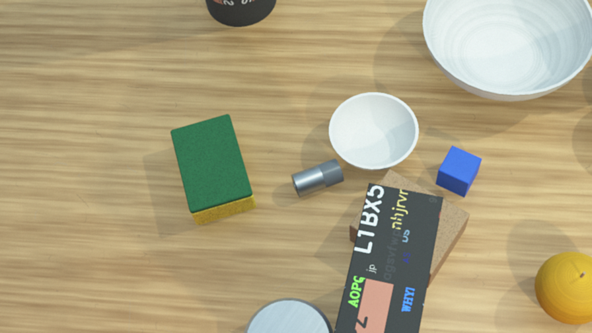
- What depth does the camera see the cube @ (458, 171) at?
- Maybe 73.9 cm.
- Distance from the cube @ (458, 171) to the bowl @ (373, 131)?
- The distance is about 11.0 cm.
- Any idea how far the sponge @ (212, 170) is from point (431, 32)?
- Close to 28.9 cm.
